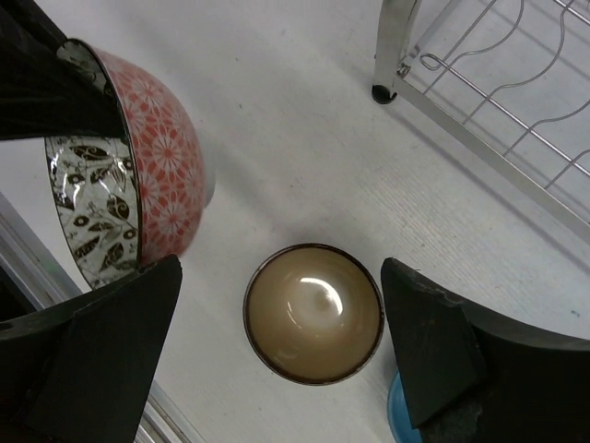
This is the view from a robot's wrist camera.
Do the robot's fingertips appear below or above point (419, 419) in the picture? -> Above
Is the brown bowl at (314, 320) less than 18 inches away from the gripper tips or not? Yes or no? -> Yes
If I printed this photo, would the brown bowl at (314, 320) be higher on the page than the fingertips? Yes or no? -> No
